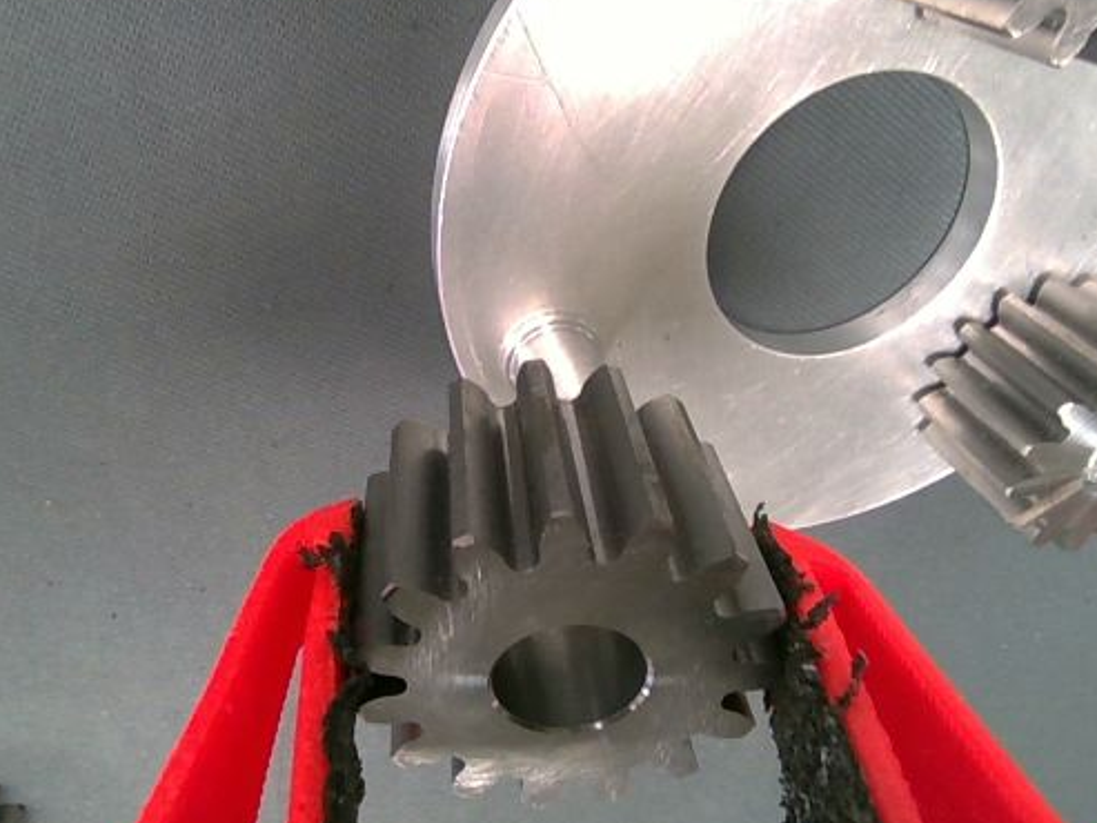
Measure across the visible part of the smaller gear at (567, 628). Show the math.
Physical span ≈ 4.2 cm
Endpoints: (547, 369), (579, 774)
Apparent span = √((579 − 547)² + (774 − 369)²) = 406 px
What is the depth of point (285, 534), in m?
0.09
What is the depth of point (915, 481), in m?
0.18
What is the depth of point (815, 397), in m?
0.17
